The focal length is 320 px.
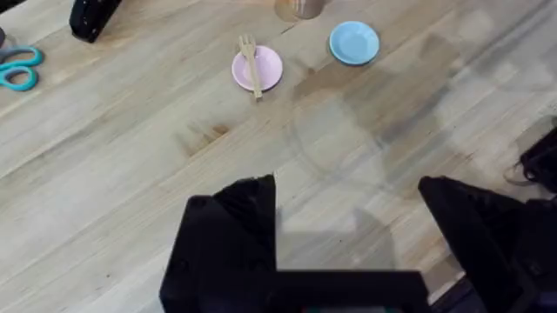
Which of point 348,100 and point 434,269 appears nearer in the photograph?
point 434,269

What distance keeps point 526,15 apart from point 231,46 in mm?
497

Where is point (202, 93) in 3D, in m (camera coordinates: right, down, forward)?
(-0.115, -0.103, 0.495)

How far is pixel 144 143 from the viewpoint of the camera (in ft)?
1.55

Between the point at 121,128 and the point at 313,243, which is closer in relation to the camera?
the point at 313,243

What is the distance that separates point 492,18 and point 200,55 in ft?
1.61

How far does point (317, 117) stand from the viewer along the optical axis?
1.588 feet

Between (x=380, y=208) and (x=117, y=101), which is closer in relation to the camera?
(x=380, y=208)

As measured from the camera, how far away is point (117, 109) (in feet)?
1.60

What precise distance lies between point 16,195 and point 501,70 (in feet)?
2.48

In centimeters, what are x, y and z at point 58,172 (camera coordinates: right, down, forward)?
(-31.7, 1.9, 46.2)

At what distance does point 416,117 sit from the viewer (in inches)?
19.05

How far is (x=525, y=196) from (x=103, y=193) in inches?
23.72

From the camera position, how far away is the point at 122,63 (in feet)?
1.67

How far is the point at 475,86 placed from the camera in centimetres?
49.8

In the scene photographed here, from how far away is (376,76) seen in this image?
50.3cm

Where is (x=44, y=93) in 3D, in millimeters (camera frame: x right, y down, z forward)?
(-362, -104, 495)

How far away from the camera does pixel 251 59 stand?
0.50m

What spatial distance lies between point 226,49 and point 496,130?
0.44 metres

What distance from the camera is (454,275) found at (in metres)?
0.42

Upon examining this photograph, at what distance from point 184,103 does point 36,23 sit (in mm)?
295
